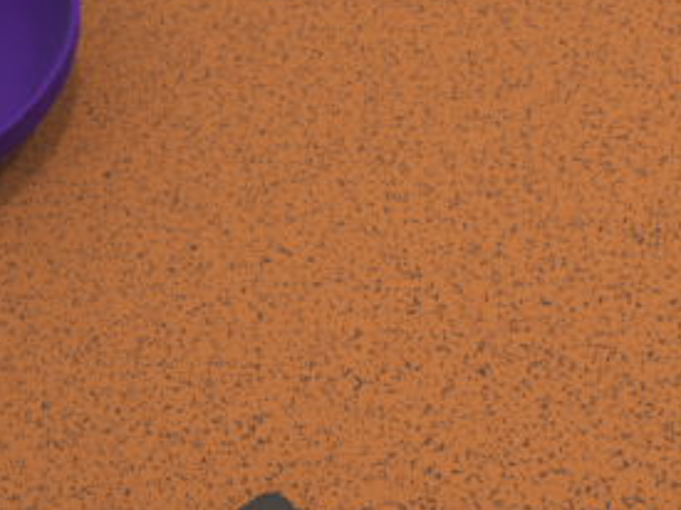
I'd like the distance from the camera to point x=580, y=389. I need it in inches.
Approximately 9.7 inches.
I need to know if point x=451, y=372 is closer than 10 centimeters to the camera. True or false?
false
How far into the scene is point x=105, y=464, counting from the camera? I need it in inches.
Approximately 9.1 inches.
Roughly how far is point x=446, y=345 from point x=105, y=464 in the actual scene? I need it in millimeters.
About 126 millimeters, straight-line.
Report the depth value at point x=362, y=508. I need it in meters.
Approximately 0.225 meters.
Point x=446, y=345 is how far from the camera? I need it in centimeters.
Maybe 25.4 centimeters.
